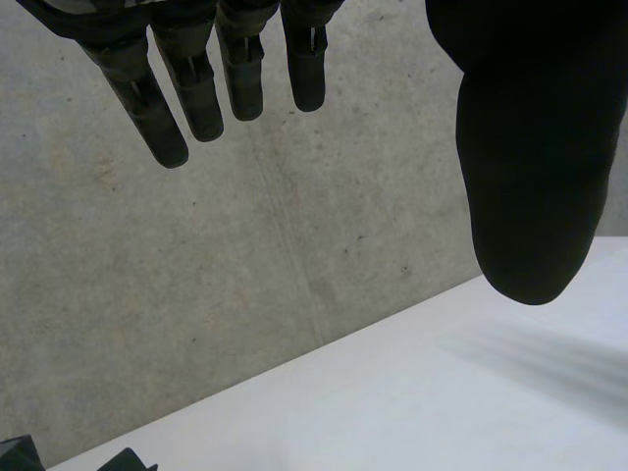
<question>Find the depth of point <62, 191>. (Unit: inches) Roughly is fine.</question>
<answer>23 in</answer>
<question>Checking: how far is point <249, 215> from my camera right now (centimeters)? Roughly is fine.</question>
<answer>67 cm</answer>
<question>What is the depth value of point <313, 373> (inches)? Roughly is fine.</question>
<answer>24 in</answer>
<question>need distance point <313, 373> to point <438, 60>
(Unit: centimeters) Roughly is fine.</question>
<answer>67 cm</answer>
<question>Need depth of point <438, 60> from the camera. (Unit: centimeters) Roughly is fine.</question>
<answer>80 cm</answer>
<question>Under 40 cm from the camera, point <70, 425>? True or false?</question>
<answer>false</answer>
